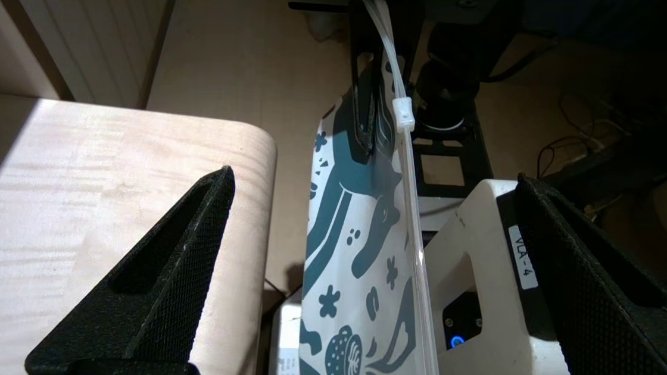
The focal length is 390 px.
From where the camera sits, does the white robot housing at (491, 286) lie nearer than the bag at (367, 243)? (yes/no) no
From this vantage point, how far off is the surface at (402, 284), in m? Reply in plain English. Looks like 0.137 m.
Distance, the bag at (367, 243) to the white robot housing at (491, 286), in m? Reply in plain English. 0.126 m or so.
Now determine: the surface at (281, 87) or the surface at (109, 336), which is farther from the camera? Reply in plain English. The surface at (281, 87) is further.
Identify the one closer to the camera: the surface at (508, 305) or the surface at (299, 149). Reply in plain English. The surface at (508, 305) sits closer.
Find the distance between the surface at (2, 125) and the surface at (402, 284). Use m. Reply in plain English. They're about 0.370 m apart.
